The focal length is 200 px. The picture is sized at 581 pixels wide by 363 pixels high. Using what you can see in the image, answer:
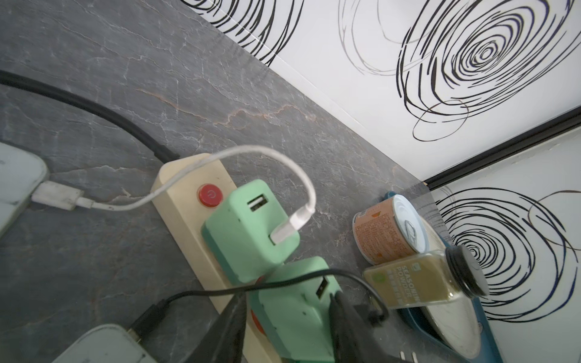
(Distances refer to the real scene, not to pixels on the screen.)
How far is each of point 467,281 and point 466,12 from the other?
39.4cm

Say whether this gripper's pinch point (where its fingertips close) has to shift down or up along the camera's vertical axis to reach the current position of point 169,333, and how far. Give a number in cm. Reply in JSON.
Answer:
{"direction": "down", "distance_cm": 3.1}

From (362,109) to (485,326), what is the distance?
0.475 meters

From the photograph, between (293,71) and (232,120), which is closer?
(232,120)

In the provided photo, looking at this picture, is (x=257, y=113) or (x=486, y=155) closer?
(x=257, y=113)

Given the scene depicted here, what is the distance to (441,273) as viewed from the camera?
0.616 feet

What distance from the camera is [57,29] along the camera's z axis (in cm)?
15.4

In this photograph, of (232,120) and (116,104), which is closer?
(116,104)

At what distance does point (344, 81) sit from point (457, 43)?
19.9 centimetres

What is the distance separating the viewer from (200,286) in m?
0.138

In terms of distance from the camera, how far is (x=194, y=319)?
12.8cm

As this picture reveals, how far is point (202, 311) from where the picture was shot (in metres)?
0.133

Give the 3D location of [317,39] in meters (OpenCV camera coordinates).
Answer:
(0.050, -0.232, 0.350)

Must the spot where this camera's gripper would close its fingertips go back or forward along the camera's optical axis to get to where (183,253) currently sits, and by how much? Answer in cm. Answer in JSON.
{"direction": "forward", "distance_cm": 4.4}

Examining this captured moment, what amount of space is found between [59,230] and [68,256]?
0.56 inches

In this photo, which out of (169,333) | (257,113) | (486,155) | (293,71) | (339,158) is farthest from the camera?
(486,155)

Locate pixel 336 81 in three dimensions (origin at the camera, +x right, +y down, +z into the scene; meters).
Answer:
(0.096, -0.190, 0.406)

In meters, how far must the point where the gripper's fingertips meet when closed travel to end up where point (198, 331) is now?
0.074

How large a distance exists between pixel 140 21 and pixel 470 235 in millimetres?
806

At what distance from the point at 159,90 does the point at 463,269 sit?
1.018 ft

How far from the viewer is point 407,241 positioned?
0.231 m

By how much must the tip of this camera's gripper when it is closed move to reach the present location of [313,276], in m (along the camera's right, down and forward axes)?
(0.012, -0.009, 0.001)

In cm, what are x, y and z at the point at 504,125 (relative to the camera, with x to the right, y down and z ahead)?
(53.8, -13.4, 50.5)

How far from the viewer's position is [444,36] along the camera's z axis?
0.353 meters

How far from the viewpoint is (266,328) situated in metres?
0.114

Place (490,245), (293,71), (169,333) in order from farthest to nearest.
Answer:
(490,245)
(293,71)
(169,333)

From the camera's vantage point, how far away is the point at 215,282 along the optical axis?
127mm
